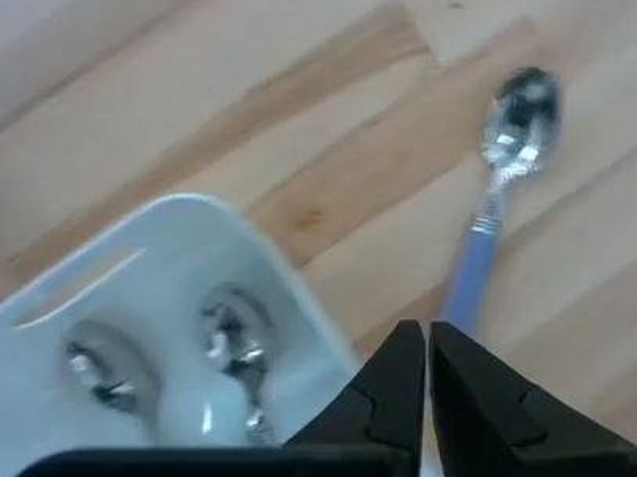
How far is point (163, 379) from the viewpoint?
26.2 cm

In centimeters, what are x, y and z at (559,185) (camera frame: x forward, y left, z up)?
(24.4, -12.2, 2.7)

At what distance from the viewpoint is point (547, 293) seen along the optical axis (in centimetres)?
24.5

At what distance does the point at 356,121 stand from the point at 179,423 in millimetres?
175

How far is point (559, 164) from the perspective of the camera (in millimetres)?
244

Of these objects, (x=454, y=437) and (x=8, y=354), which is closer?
(x=454, y=437)

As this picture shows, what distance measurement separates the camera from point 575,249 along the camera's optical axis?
24.3 centimetres

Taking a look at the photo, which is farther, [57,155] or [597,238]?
[57,155]

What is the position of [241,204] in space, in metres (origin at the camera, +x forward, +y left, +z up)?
(0.259, 0.037, 0.017)

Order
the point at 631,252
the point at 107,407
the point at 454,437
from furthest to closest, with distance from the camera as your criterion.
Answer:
the point at 107,407, the point at 631,252, the point at 454,437

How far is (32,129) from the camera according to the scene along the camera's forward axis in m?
0.268

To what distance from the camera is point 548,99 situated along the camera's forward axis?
0.243 m

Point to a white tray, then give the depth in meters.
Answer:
(172,265), 0.262 meters

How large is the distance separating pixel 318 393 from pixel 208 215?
10.4 cm

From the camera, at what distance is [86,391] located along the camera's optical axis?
0.266m

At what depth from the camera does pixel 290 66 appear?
0.256 meters

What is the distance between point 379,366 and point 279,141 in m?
0.192

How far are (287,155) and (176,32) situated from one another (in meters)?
0.081
